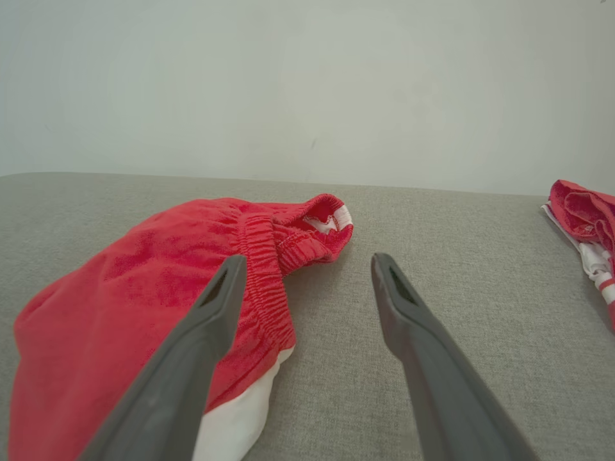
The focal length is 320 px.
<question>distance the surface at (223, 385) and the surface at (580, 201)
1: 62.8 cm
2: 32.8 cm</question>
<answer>2</answer>
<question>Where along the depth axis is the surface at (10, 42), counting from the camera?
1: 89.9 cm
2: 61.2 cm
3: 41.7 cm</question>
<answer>2</answer>
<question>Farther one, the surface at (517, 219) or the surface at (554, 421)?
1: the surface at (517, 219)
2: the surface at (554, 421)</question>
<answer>1</answer>
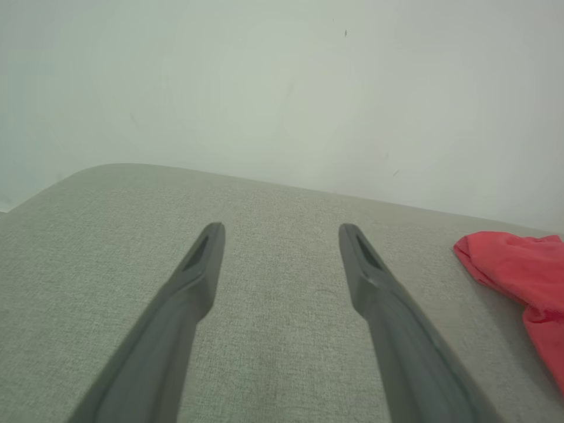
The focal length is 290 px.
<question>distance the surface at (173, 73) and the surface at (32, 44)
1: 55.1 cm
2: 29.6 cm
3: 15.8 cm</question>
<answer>2</answer>
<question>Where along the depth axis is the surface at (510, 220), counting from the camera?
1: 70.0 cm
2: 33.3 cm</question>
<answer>1</answer>
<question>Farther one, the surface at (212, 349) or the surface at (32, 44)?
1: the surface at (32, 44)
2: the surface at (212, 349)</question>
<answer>1</answer>
